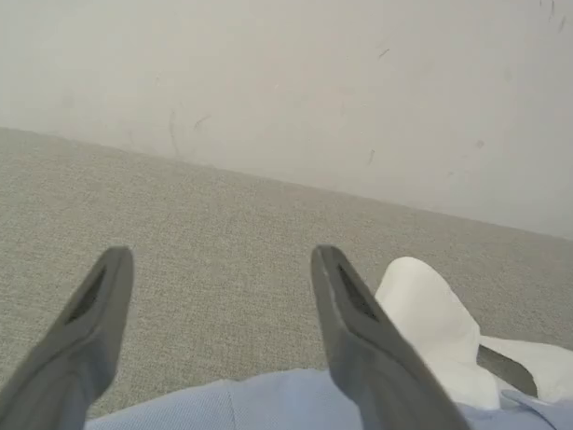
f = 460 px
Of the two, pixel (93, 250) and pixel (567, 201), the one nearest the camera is pixel (93, 250).
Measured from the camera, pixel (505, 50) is 54 cm away.
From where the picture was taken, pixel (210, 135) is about 60 cm away.
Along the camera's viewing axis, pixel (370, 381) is 8 cm out.
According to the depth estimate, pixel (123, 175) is 40 cm from the camera.
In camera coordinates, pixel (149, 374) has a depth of 23 cm.
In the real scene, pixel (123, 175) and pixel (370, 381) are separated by 37 cm, point to point.
